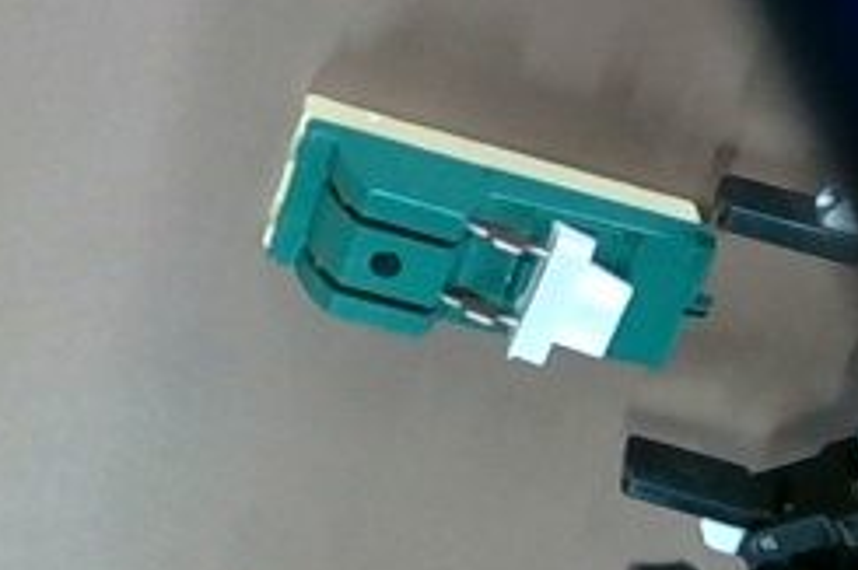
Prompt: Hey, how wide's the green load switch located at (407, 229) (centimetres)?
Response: ~5.0cm

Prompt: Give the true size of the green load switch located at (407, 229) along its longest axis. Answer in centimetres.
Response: ~12.2cm

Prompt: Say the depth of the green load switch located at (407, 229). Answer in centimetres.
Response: ~35.3cm

